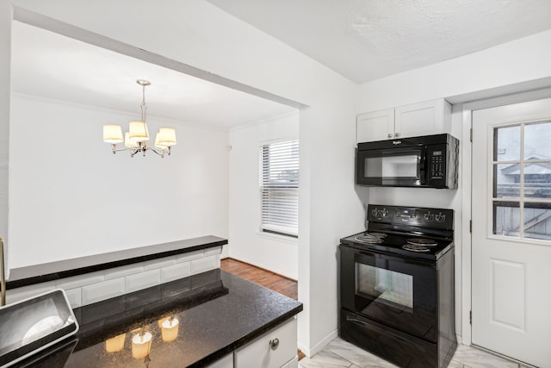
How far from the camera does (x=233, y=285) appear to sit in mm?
1369

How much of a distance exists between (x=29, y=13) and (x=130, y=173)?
3283mm

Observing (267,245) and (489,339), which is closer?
(489,339)

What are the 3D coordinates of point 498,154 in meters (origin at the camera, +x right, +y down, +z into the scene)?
(1.83, -0.24, 2.18)

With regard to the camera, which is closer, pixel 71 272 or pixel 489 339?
pixel 71 272

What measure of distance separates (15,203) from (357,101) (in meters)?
4.07

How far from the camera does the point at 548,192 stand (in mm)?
1952

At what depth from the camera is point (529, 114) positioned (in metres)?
2.03

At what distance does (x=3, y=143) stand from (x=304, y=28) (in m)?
1.67

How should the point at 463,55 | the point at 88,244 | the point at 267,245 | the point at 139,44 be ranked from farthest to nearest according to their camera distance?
the point at 267,245, the point at 88,244, the point at 463,55, the point at 139,44

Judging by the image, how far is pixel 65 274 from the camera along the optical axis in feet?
3.64

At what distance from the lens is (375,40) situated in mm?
1904

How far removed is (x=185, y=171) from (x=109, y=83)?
79.6 inches

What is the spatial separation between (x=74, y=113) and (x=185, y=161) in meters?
1.64

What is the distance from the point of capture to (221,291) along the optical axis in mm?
1293

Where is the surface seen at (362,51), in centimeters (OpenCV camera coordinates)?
(67, -102, 205)

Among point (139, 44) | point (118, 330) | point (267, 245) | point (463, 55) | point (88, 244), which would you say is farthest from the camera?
point (267, 245)

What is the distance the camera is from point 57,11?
104cm

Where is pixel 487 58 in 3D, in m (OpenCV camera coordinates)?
(1.59, -0.94, 1.98)

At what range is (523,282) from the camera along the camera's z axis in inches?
80.4

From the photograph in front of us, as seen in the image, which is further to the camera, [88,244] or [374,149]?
[88,244]

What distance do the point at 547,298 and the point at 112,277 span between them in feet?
9.45

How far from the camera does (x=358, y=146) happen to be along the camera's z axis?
2.56 meters
